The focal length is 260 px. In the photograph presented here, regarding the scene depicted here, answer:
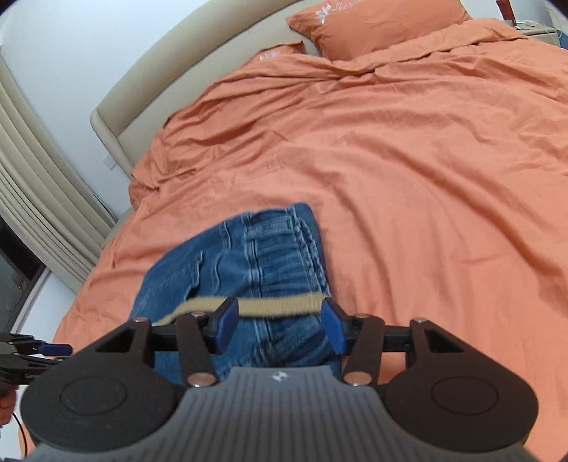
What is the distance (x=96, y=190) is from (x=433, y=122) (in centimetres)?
196.1

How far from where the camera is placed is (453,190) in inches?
8.59

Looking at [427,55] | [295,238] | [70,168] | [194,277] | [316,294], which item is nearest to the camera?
[316,294]

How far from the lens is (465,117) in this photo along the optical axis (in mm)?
270

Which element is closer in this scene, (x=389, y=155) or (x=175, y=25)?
(x=389, y=155)

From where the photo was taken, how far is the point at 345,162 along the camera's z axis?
35.0 centimetres

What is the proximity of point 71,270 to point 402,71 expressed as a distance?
171.1cm

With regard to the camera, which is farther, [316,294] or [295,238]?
[295,238]

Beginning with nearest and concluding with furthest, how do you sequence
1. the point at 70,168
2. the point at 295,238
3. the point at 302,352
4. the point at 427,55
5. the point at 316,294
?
1. the point at 302,352
2. the point at 316,294
3. the point at 295,238
4. the point at 427,55
5. the point at 70,168

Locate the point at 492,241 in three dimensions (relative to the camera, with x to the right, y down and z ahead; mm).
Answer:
(169, 2, 165)

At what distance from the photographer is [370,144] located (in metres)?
0.35

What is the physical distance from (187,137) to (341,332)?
88.6cm

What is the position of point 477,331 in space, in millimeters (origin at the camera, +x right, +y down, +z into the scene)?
(135, 64, 139)

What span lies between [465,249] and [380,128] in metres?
0.27

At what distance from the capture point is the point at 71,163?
53.51 inches

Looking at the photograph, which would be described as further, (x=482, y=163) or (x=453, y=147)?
(x=453, y=147)

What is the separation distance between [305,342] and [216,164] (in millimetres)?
609

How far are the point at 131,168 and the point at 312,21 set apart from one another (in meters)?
1.17

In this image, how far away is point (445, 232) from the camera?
0.652 ft

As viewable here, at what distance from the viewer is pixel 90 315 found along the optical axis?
1.710ft

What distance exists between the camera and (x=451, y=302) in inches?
6.36

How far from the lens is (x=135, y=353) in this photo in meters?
0.06

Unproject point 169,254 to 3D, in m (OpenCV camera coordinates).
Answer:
(-0.168, 0.023, 0.365)
